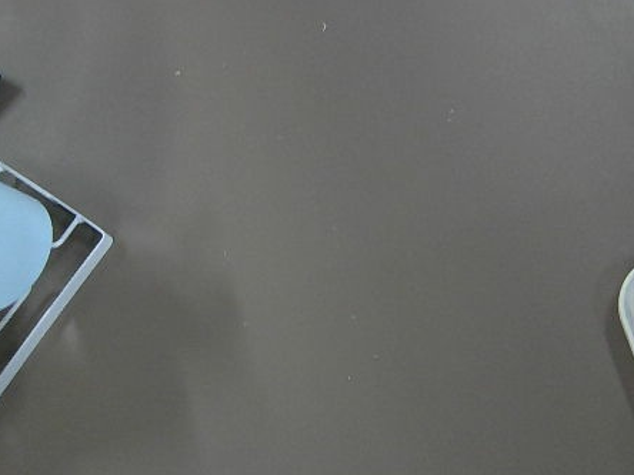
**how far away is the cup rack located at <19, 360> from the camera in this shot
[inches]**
18.3 in

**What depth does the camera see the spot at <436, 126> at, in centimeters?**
48.1 cm

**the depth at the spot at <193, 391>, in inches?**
17.6 in

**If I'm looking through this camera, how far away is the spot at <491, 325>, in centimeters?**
43.6 cm

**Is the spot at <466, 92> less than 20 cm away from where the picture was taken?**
no

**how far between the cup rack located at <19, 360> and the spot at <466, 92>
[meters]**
0.368 m

